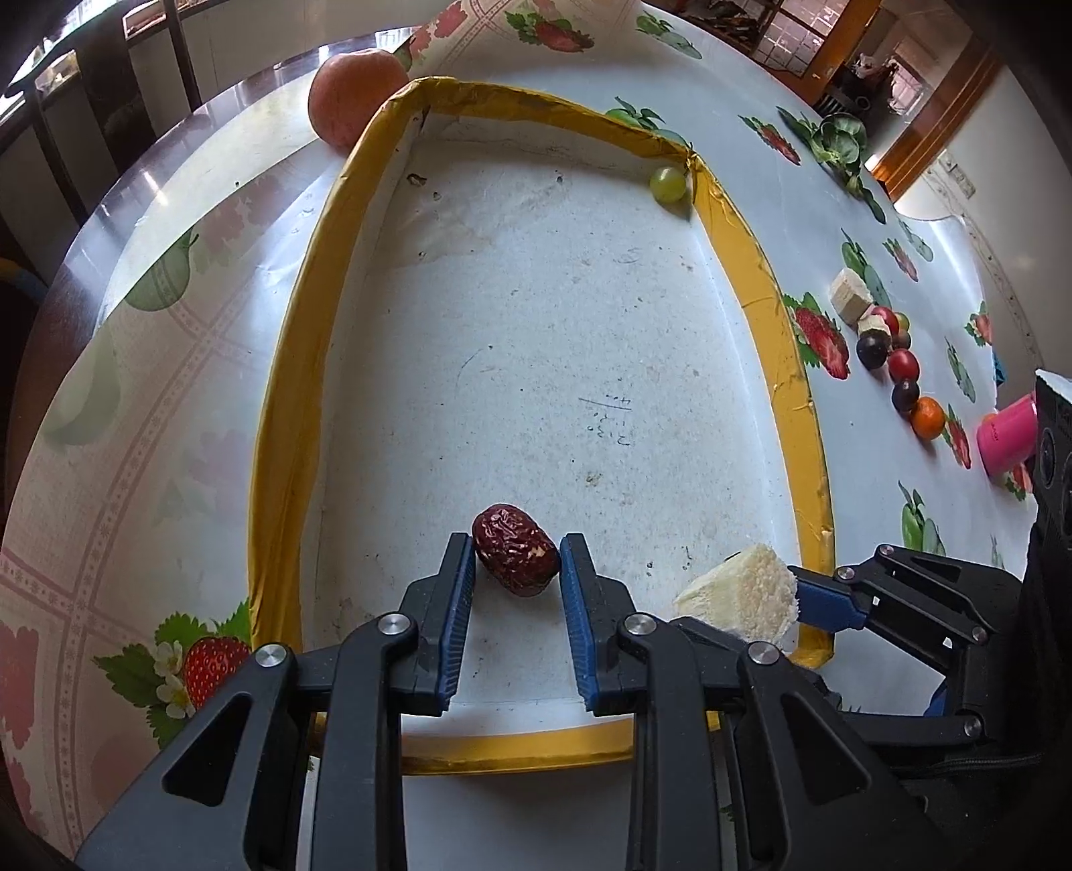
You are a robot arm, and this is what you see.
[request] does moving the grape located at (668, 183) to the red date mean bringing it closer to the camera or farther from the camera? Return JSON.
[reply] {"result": "closer"}
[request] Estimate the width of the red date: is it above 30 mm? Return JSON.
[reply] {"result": false}
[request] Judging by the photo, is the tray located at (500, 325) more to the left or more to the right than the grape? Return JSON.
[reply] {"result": "left"}
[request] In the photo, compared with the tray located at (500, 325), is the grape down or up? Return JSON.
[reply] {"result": "up"}
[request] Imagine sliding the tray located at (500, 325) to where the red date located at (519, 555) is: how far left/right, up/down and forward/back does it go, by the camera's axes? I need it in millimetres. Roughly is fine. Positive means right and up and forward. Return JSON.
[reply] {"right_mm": 7, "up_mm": -79, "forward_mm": -50}
